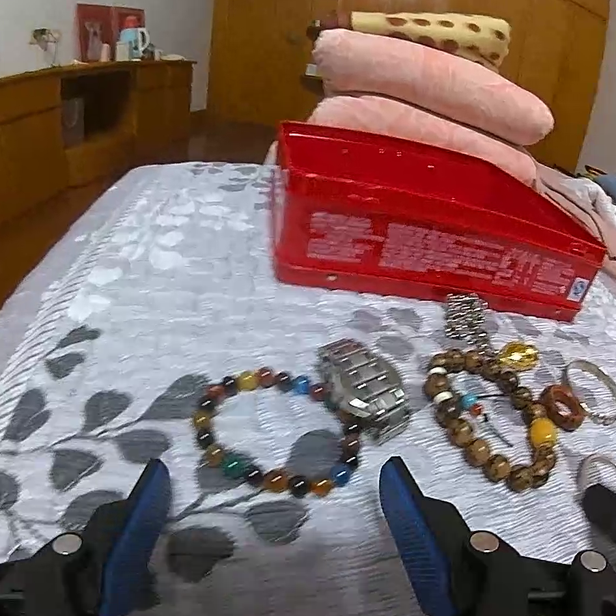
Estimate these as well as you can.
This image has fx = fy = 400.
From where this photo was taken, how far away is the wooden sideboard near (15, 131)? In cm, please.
113.5
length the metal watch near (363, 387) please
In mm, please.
47
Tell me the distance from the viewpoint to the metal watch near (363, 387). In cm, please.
15.1
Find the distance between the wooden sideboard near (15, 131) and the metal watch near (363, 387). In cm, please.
170.2
